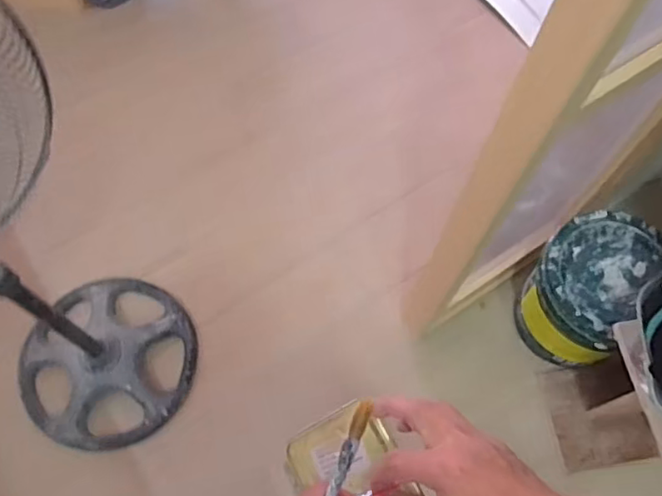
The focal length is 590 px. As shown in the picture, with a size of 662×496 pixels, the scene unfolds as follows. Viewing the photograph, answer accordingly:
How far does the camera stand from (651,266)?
122.5 cm

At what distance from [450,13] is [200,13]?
2.477ft

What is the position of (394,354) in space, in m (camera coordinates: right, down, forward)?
(0.159, 0.269, 1.478)

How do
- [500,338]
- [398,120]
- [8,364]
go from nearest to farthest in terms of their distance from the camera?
[8,364], [500,338], [398,120]

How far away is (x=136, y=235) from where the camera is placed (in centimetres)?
147.6

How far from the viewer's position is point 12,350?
133.1 cm

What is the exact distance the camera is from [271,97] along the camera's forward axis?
1.581 metres

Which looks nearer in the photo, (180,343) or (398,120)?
(180,343)

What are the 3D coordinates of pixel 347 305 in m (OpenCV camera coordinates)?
(0.044, 0.151, 1.535)

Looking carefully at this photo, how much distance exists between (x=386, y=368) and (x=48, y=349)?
2.652ft

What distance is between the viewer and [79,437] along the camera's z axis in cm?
129.8

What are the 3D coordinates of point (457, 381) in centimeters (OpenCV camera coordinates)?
(30.2, 31.9, 139.7)

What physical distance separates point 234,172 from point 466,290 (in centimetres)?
65.3

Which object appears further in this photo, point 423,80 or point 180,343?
point 423,80

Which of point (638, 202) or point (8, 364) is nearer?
point (8, 364)

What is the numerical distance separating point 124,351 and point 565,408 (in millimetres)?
1025

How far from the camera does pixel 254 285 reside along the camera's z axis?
4.914 ft

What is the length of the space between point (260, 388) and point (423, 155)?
2.424 ft

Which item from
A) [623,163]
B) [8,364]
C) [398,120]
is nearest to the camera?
[623,163]

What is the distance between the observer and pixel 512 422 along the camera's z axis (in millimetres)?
1353

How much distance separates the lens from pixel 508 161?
2.372ft

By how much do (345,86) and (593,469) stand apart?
1128 millimetres

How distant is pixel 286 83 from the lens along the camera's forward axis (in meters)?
1.603
